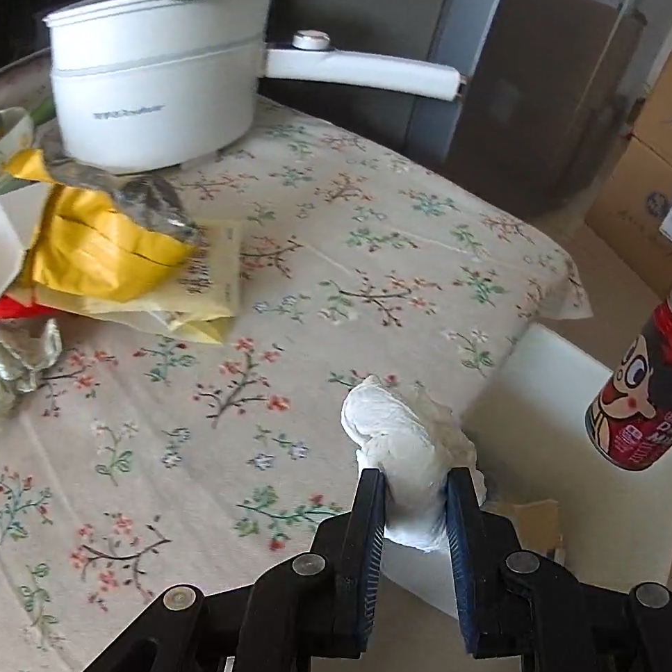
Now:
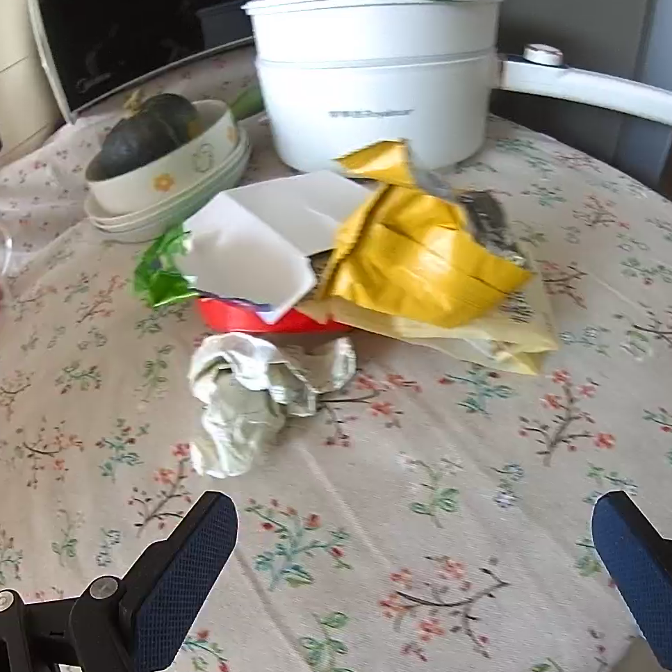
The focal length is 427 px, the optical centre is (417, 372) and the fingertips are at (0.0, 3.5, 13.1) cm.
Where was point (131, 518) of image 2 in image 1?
out of view
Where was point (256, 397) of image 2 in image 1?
out of view
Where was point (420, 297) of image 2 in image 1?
[94, 276]
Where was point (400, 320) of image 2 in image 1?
[88, 299]
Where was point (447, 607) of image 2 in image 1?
[120, 560]
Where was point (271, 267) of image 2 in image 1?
[3, 262]
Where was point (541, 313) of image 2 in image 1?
[222, 283]
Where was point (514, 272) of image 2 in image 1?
[170, 245]
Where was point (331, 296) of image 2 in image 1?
[33, 282]
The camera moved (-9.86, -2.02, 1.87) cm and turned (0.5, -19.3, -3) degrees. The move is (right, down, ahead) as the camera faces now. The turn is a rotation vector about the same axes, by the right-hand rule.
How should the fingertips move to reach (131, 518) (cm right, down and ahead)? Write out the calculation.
Same point in image 1: out of view, so can't triangulate
Estimated depth ≈ 18.3 cm
Right of the camera ≈ -15.5 cm
Down from the camera ≈ 7.8 cm
From the fingertips = (right, down, depth) − fingertips = (-15.5, 7.8, 18.3) − (0.0, 3.5, 13.1) = (-15.5, 4.3, 5.2) cm
Between the fingers? no
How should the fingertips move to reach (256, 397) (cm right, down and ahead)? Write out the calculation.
Same point in image 1: out of view, so can't triangulate
Estimated depth ≈ 20.2 cm
Right of the camera ≈ -8.0 cm
Down from the camera ≈ 1.2 cm
From the fingertips = (right, down, depth) − fingertips = (-8.0, 1.2, 20.2) − (0.0, 3.5, 13.1) = (-8.0, -2.3, 7.1) cm
Between the fingers? no
